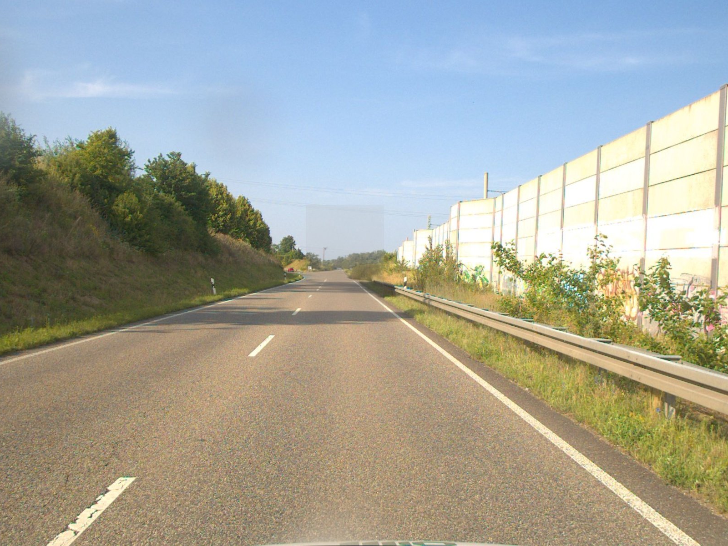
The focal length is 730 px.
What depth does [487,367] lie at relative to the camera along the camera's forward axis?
1184 centimetres

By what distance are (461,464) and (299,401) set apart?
310 cm

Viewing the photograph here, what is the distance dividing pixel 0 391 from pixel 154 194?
4827 centimetres

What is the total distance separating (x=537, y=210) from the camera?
39365 millimetres

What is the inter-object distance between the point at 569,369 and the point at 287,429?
5.25 meters

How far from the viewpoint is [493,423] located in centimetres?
745

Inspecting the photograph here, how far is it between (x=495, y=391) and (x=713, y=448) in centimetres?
361

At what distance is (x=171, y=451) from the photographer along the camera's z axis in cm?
615

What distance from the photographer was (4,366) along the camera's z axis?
11077mm

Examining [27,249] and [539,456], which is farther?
[27,249]

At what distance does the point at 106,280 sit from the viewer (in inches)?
1202

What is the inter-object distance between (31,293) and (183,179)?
42.4m

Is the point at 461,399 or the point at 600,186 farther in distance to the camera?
the point at 600,186

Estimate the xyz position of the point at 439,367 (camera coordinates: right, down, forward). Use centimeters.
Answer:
(122, 145, 1191)

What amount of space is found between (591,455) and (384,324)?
1511 centimetres

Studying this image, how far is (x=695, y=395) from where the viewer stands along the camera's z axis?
21.6ft

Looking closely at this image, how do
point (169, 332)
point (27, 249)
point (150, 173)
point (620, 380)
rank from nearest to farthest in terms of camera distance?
point (620, 380) → point (169, 332) → point (27, 249) → point (150, 173)

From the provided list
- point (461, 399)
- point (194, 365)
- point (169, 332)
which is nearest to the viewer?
point (461, 399)

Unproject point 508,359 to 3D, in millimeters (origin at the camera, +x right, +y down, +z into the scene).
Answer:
(2365, 1357, 12095)

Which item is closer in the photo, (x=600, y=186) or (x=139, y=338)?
(x=139, y=338)

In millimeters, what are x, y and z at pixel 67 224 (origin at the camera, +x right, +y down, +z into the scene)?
(-13519, -2077, 33399)

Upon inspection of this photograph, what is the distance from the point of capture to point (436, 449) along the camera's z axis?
6.38m

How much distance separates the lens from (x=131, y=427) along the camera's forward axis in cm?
708
